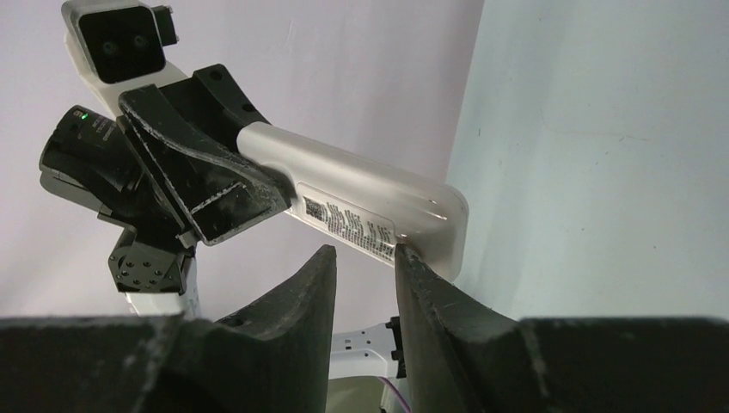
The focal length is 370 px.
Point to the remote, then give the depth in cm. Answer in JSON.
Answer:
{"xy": [378, 215], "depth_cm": 15.0}

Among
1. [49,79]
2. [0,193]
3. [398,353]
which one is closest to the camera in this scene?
[398,353]

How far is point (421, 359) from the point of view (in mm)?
73

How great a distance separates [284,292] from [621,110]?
0.415 m

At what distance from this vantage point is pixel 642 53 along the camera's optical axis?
356 mm

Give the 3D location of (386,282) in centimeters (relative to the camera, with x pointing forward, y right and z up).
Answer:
(87.8, 4.5, -17.6)

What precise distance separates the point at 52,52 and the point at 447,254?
75.0 centimetres

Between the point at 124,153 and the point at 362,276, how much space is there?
0.641 m

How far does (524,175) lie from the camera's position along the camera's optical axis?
513 millimetres

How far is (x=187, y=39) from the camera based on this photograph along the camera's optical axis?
62.5 cm

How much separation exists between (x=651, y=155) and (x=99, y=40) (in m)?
0.441

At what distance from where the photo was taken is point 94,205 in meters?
0.290

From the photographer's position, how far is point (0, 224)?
0.654 metres

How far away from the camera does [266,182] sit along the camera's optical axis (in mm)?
176

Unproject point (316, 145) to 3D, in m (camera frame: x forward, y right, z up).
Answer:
(0.169, -0.023, 0.029)

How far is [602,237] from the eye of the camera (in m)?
0.385

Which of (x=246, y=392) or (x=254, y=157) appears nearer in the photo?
(x=246, y=392)

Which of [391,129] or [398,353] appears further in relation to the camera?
[391,129]
